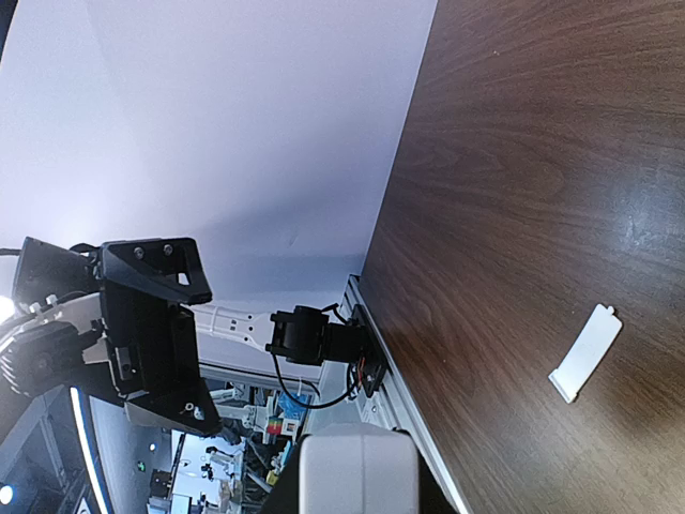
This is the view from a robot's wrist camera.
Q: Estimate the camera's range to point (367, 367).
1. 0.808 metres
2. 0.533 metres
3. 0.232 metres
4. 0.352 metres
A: 2
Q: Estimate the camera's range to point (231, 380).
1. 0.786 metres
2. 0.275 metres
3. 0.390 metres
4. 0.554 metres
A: 1
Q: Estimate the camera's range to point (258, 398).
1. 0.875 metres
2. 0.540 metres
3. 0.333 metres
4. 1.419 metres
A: 4
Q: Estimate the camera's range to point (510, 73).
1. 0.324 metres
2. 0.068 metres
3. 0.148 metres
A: 1
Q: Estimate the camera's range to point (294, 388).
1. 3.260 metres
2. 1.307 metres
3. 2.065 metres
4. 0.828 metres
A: 4
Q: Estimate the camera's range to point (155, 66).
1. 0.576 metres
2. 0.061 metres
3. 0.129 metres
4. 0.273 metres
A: 1
